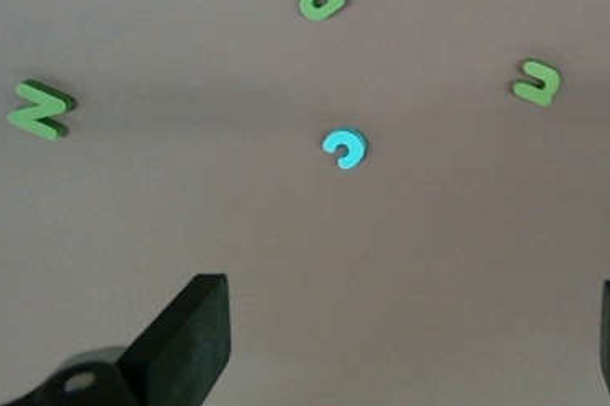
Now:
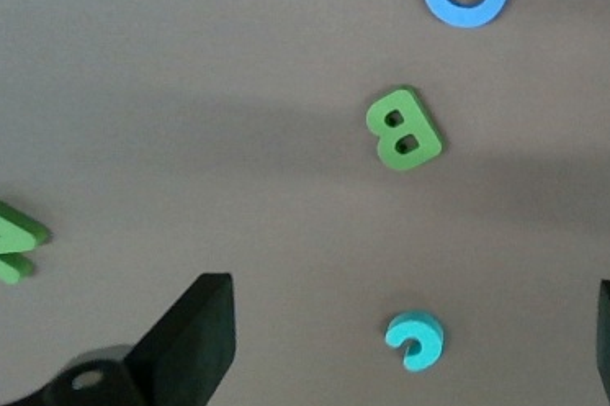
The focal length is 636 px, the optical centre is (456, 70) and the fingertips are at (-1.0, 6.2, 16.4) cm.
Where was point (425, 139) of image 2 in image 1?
out of view
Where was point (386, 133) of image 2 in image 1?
out of view
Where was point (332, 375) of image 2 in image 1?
[289, 180]
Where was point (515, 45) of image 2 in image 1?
out of view
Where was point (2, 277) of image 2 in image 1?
[44, 136]
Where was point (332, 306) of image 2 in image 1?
[283, 128]
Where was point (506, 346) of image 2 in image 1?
[409, 143]
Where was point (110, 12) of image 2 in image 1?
out of view
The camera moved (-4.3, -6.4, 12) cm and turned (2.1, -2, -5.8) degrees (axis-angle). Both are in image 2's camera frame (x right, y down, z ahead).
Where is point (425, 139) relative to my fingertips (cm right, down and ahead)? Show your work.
Same point in image 1: out of view, so can't triangulate
Depth ~ 25.5 cm
Right of the camera = (x - centre x) * depth / focal length = (425 - 456) * 25.5 / 636 = -1.2 cm
Down from the camera = (y - centre y) * depth / focal length = (139 - 70) * 25.5 / 636 = 2.8 cm
Offset = (right, down, depth) - fingertips = (-1.2, 2.8, 25.5) - (-1.0, 6.2, 16.4) = (-0.2, -3.4, 9.1) cm
Would the fingertips close on that exact spot? no
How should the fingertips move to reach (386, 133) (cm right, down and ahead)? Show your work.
Same point in image 1: out of view, so can't triangulate
Depth ~ 25.6 cm
Right of the camera = (x - centre x) * depth / focal length = (386 - 456) * 25.6 / 636 = -2.8 cm
Down from the camera = (y - centre y) * depth / focal length = (133 - 70) * 25.6 / 636 = 2.5 cm
Offset = (right, down, depth) - fingertips = (-2.8, 2.5, 25.6) - (-1.0, 6.2, 16.4) = (-1.8, -3.7, 9.2) cm
Would the fingertips close on that exact spot? no
